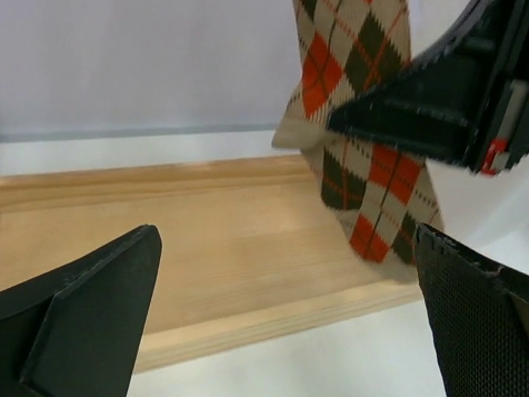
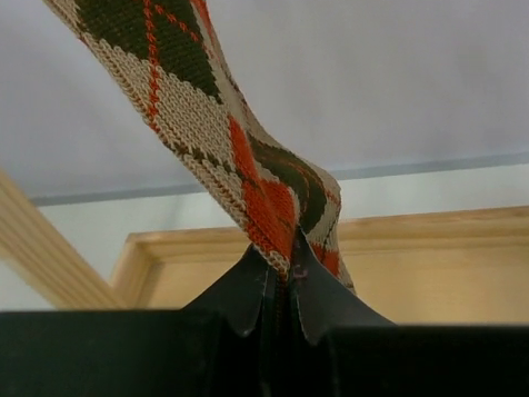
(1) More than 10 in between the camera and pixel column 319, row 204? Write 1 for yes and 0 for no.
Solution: 0
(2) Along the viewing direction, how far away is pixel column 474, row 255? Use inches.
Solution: 17.8 in, roughly.
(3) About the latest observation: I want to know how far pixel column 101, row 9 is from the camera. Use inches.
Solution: Around 3.7 in.
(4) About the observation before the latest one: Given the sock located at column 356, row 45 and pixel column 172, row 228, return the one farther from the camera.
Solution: That's pixel column 172, row 228.
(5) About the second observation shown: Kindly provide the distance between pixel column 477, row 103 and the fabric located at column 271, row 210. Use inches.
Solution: My estimate is 19.1 in.
